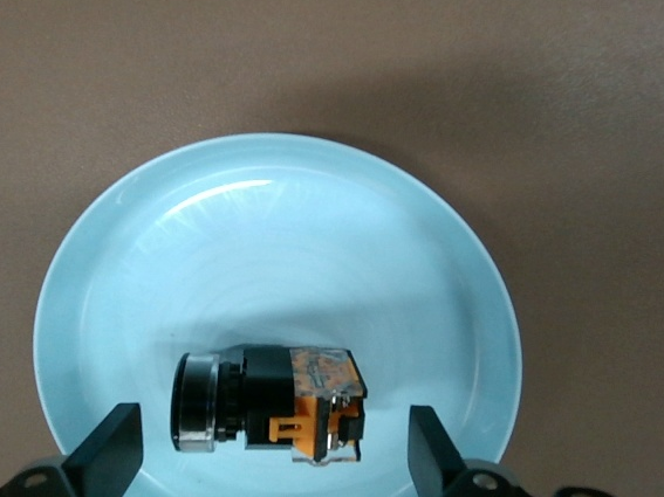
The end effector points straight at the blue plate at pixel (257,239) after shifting 1 cm to the left and 7 cm up.
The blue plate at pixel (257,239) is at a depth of 17 cm.
